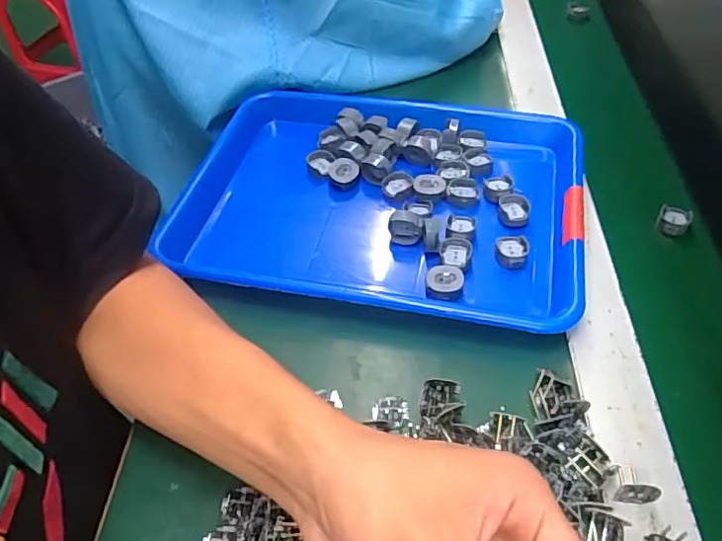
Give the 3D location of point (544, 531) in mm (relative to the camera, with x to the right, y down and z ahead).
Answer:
(67, 95, 200)

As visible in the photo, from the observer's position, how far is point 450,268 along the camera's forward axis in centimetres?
43.0

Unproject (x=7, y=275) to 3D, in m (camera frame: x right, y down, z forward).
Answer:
(-0.158, 0.002, 0.259)

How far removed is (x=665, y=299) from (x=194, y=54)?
1.744 ft

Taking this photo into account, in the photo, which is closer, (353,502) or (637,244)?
(353,502)

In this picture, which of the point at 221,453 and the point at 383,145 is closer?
the point at 221,453

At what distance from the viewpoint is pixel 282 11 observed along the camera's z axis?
578mm

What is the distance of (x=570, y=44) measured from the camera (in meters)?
0.760

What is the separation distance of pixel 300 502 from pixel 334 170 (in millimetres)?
327

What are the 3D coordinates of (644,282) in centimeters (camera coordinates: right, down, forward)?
(28.6, 1.2, 55.2)

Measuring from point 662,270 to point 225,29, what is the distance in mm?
496

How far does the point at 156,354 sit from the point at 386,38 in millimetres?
433

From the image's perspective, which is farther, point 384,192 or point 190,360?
point 384,192

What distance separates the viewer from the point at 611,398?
0.365m

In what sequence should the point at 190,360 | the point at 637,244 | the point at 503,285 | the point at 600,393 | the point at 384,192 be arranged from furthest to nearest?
the point at 637,244 → the point at 384,192 → the point at 503,285 → the point at 600,393 → the point at 190,360

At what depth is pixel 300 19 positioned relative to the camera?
58.3 cm

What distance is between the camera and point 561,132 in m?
0.511

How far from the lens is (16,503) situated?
0.245 meters

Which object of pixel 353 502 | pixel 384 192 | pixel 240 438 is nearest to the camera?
pixel 353 502

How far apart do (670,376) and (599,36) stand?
17.00 inches

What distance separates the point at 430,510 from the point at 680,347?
18.06 inches

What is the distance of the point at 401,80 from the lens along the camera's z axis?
0.632 m

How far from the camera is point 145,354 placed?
303 millimetres
